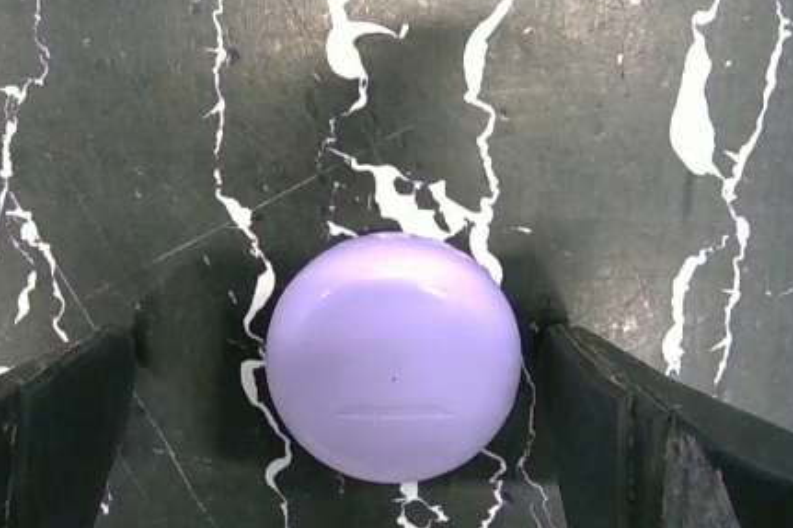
lateral correction for the round pale lilac charging case near x=392, y=333 = right
the round pale lilac charging case near x=392, y=333 depth value (millimetres) = 131
